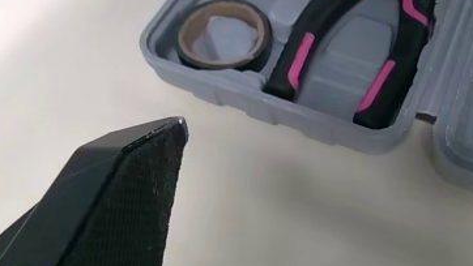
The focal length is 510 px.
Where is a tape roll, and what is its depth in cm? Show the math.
Position in the image: (226, 8)
Opposite edges: (177, 34), (271, 34)
Size in pixels = 271 - 177 = 94 px
Real size ≈ 4.2 cm
Distance = focal length · real size / size in pixels = 510 · 4.2 / 94 = 22.8 cm
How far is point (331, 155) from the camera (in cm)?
20.4
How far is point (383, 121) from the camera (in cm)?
20.1
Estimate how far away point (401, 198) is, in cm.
19.3
